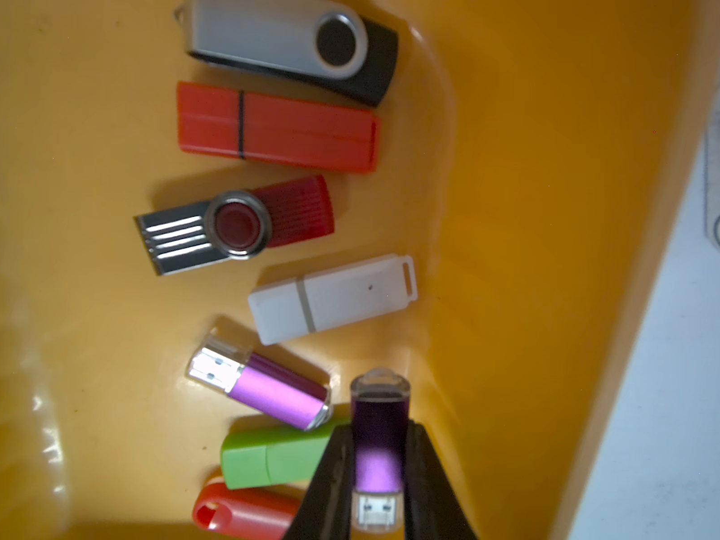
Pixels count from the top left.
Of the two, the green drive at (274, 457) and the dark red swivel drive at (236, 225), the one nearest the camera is the dark red swivel drive.
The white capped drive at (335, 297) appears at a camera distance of 10.2 cm.
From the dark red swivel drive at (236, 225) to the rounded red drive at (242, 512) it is 10.8 cm.
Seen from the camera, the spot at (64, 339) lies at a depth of 10.2 cm.
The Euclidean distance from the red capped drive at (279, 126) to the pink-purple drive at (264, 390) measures 8.1 cm.
